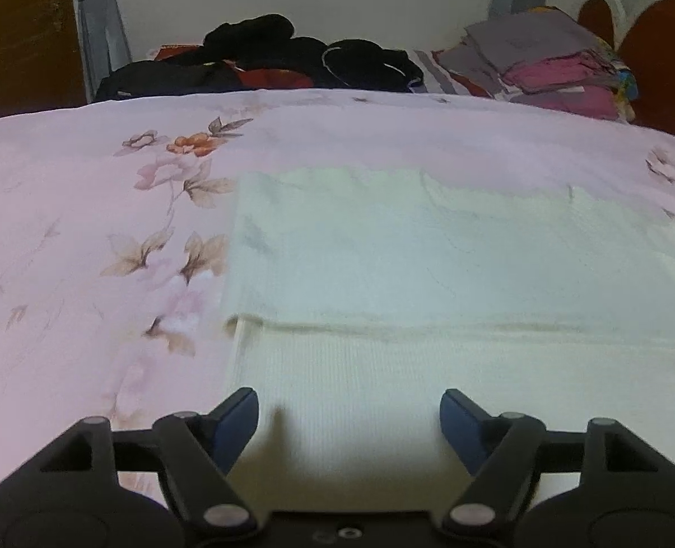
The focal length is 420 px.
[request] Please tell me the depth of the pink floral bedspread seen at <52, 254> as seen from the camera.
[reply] About 264 mm.
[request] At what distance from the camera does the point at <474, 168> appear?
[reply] Close to 355 mm.
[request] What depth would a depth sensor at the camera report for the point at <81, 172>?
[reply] Somewhere near 340 mm.
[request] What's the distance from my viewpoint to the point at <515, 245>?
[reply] About 281 mm from the camera.
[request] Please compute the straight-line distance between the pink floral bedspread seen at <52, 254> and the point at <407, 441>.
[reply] Roughly 279 mm.
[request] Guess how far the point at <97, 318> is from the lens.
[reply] Somewhere near 225 mm.
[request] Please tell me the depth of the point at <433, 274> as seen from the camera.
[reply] Approximately 257 mm.
